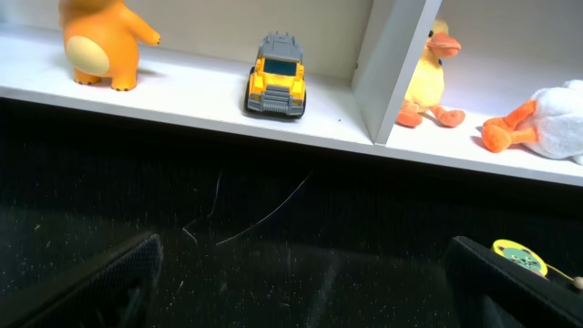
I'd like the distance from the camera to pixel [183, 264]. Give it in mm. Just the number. 257
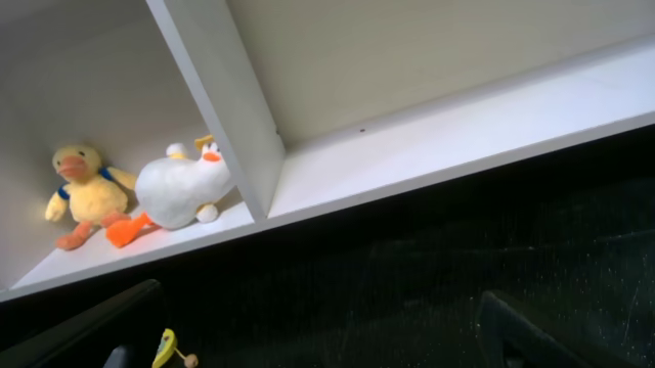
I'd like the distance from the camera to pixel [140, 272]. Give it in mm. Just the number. 450
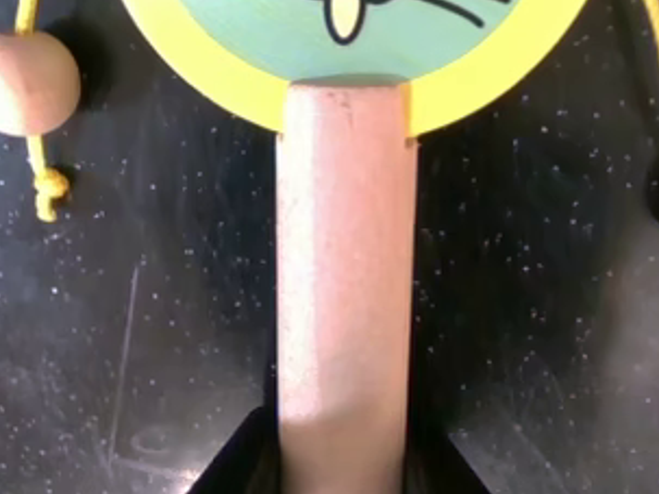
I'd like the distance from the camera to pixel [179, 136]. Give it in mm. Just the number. 93
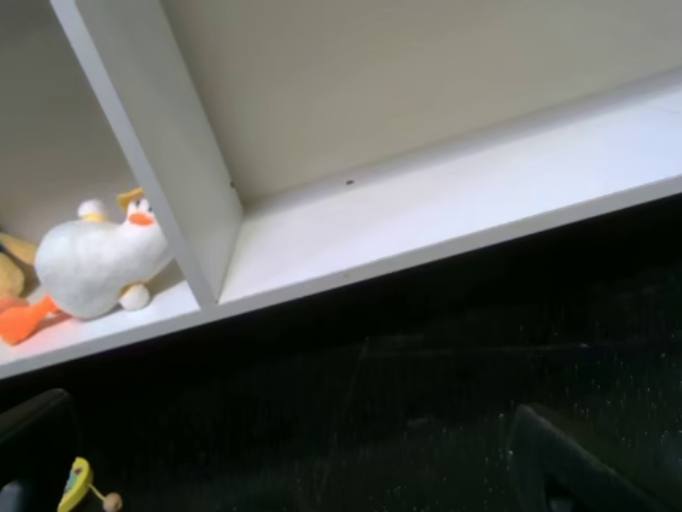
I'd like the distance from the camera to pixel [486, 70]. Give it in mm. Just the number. 420
